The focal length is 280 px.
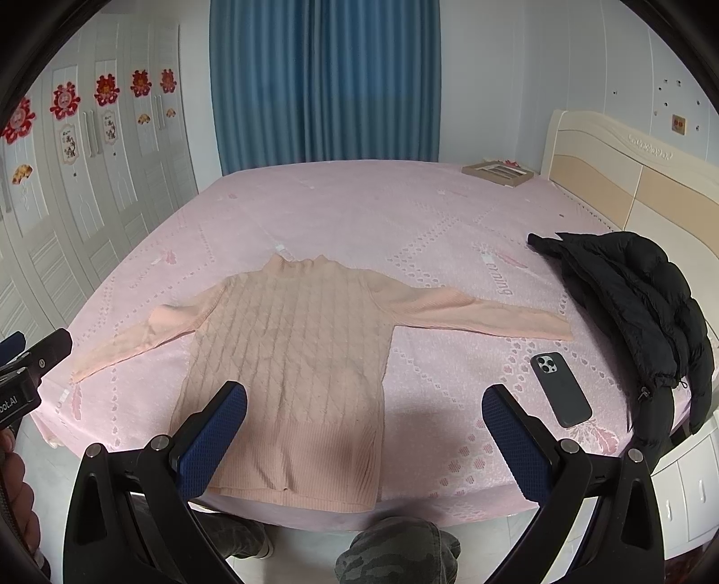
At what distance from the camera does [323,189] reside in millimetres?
1086

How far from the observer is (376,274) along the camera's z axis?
23.32 inches

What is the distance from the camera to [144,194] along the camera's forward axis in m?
1.465

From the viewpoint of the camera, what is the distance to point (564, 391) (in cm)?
35.3

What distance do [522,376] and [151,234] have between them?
1317 millimetres

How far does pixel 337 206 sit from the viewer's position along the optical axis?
36.35 inches

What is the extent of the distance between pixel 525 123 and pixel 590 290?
204.4 centimetres

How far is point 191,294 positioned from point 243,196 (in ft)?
2.290

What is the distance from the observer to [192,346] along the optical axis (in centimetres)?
43.5

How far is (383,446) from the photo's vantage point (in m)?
0.324

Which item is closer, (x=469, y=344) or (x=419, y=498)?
(x=419, y=498)

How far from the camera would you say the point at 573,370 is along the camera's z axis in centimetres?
39.4

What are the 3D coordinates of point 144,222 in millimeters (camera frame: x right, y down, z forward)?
(-1641, -621, 1520)

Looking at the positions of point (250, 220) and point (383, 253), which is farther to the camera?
point (250, 220)

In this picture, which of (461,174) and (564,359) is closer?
(564,359)

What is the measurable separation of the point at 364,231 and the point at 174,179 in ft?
7.021

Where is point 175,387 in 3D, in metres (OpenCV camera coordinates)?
(-0.310, 0.133, 0.366)

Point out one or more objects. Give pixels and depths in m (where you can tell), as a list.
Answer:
- black puffer jacket (638, 292)
- headboard (629, 180)
- dark phone (560, 389): 0.359 m
- flat box (499, 173): 1.347 m
